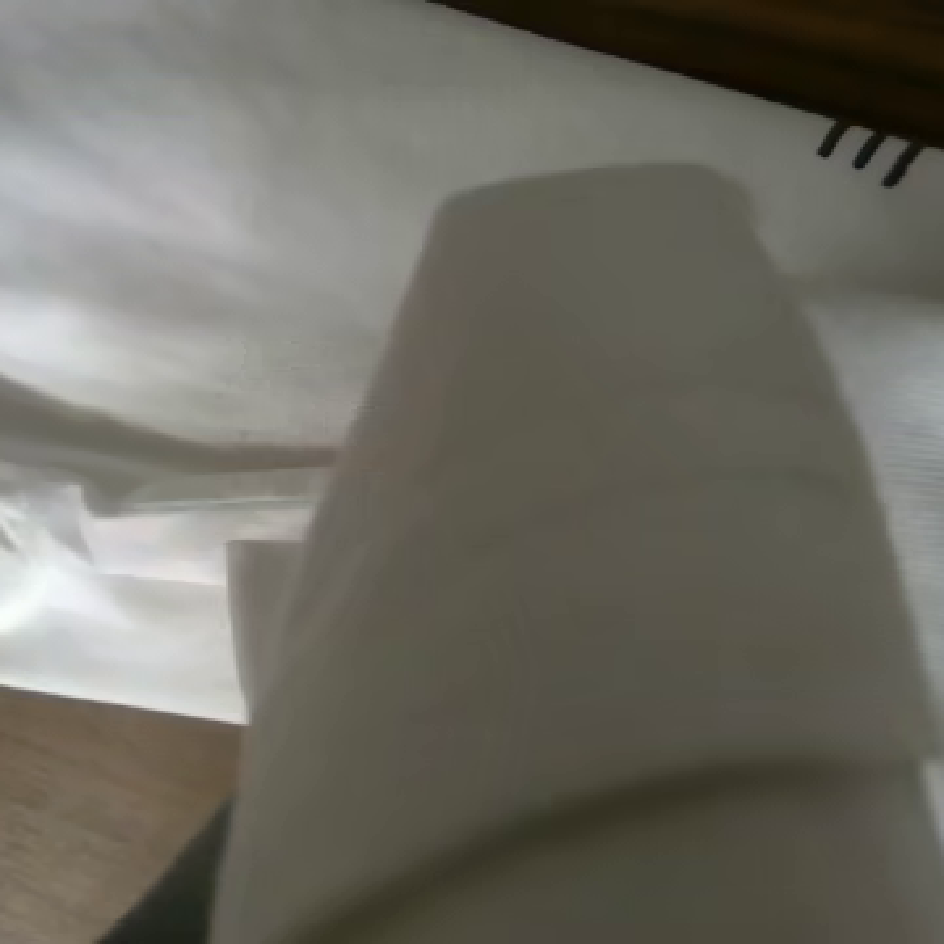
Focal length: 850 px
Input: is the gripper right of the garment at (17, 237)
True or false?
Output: true
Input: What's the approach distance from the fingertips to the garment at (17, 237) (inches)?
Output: 4.1 inches
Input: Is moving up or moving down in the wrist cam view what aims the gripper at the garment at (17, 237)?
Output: up
